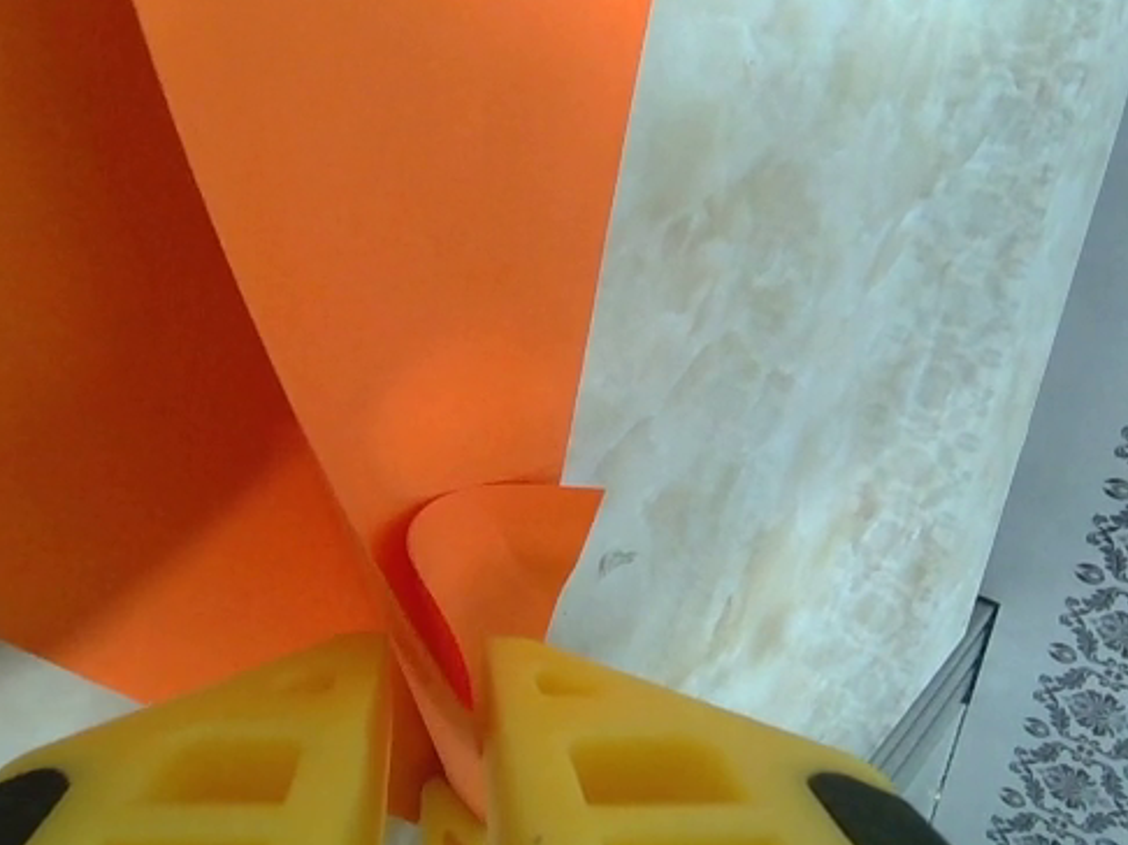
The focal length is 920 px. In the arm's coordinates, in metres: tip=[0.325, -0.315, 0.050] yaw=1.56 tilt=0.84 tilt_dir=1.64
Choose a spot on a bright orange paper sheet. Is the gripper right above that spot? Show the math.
Bright orange paper sheet: at (288, 47)
Spot straight below the gripper: (251, 554)
Offset right in the image ~ 0.012 m
Offset up in the image ~ 0.059 m
Image right, in the arm's axes = (cos(yaw), sin(yaw)) = (cos(1.56), sin(1.56)) = (0.011, 1.000)
Image up, in the arm's axes = (-sin(yaw), cos(yaw)) = (-1.000, 0.011)
Move = offset right * image right + offset up * image up = 0.012 * (0.011, 1.000) + 0.059 * (-1.000, 0.011) = (-0.059, 0.013) m
Goal = tip + move = (0.325, -0.315) + (-0.059, 0.013) = (0.266, -0.302) m
Distance to move = sqrt((-0.059)**2 + 0.013**2) = 0.060 m
Lined up (within 0.02 m)? 0.060 >= 0.02, so no
